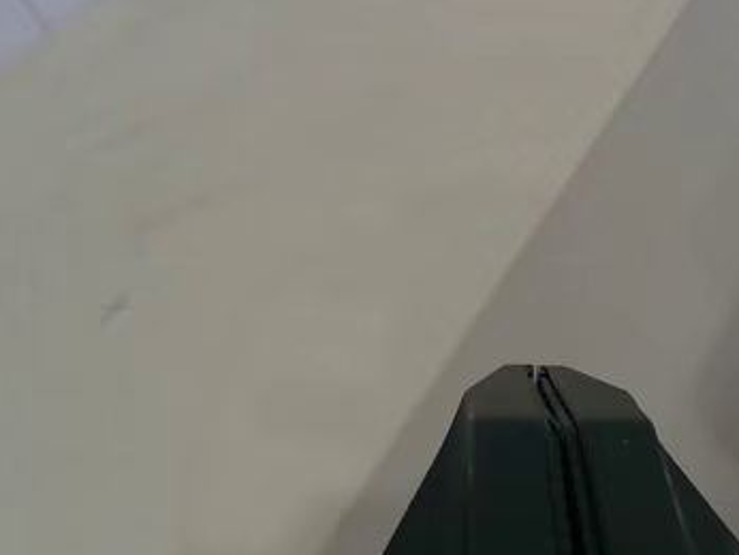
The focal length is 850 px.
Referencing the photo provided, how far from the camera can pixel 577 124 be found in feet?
0.986

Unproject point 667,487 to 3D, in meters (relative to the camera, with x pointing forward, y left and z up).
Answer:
(0.065, -0.024, -0.017)

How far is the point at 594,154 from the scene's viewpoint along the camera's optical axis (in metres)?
0.285

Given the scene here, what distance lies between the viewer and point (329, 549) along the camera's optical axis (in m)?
0.209

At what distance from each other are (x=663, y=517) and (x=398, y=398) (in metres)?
0.178

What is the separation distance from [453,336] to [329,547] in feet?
0.239

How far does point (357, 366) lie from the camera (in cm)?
25.4

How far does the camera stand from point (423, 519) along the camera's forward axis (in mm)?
68

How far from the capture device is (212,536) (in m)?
0.226

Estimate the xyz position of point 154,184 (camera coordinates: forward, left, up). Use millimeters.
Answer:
(373, 89, 39)

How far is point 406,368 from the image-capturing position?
0.807 feet

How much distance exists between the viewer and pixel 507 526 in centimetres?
6.3

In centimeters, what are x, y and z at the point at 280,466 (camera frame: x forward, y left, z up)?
(23.6, 2.4, -5.3)

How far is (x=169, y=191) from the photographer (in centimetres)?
36.6
